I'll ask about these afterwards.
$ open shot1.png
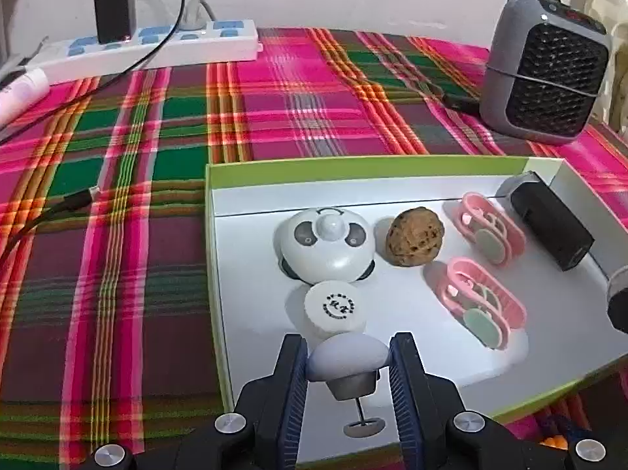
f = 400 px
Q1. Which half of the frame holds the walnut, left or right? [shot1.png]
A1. Right.

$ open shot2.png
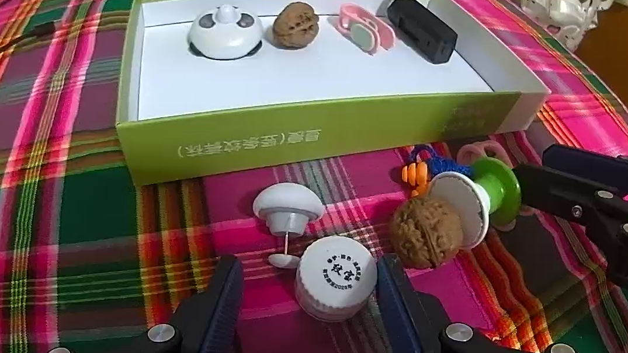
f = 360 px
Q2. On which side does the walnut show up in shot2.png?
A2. Right.

